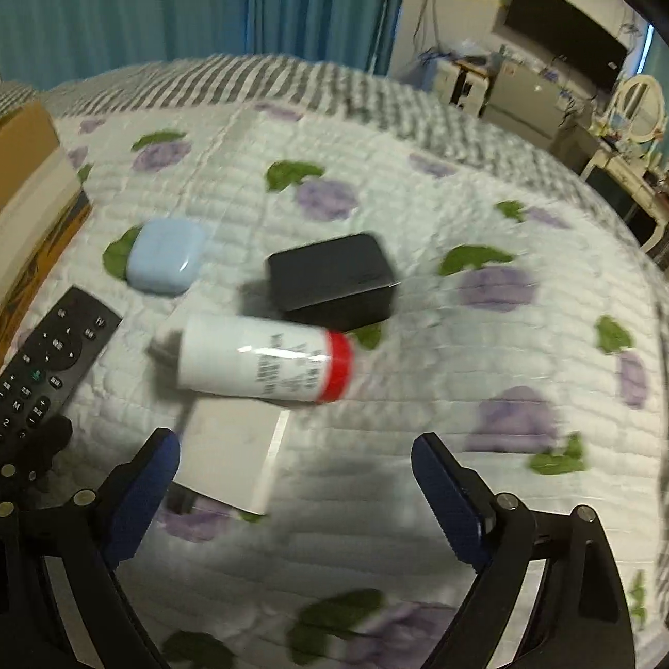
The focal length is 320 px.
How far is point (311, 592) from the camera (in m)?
0.100
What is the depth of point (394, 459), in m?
0.130
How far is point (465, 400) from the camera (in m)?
0.128
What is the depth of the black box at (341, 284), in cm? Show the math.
Real span ≈ 6.5 cm
Endpoints: (271, 301), (394, 273)
Span in the image = √((394 - 271)² + (301 - 273)²) = 126 px
Distance = focal length · real span / span in the image = 320 · 6.5 / 126 = 16.5 cm
